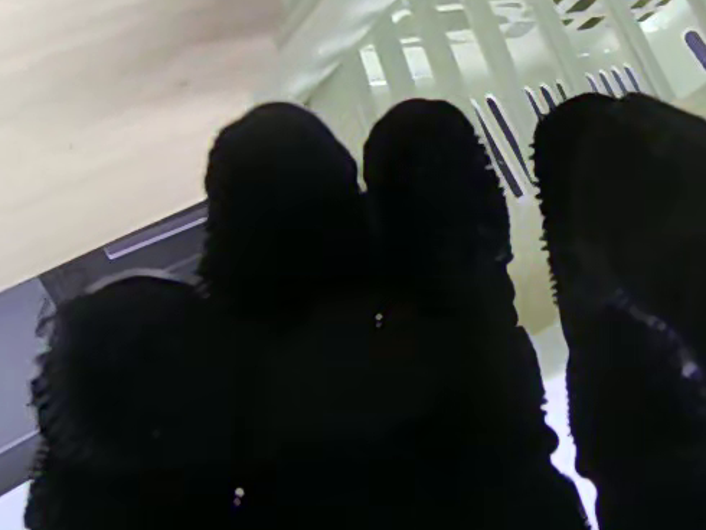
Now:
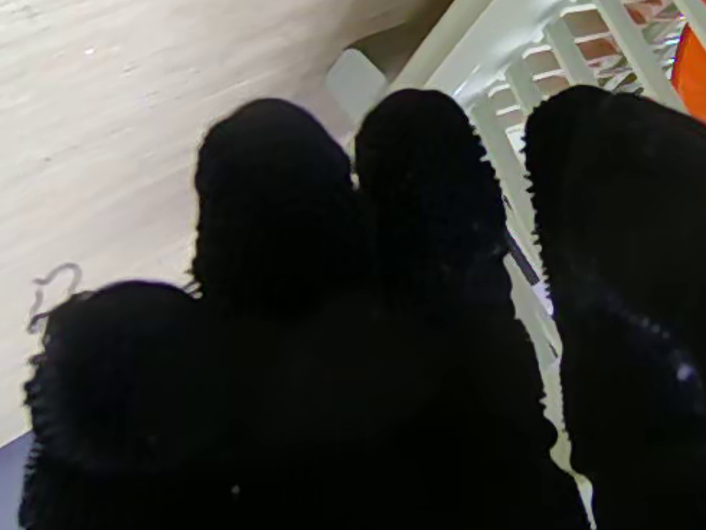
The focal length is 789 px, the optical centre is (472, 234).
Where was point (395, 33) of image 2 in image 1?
out of view
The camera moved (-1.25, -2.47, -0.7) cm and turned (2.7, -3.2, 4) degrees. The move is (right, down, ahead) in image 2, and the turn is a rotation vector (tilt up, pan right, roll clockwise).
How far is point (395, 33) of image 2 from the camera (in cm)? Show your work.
Match in image 1: out of view, so can't triangulate
Depth by eye ≈ 33.4 cm
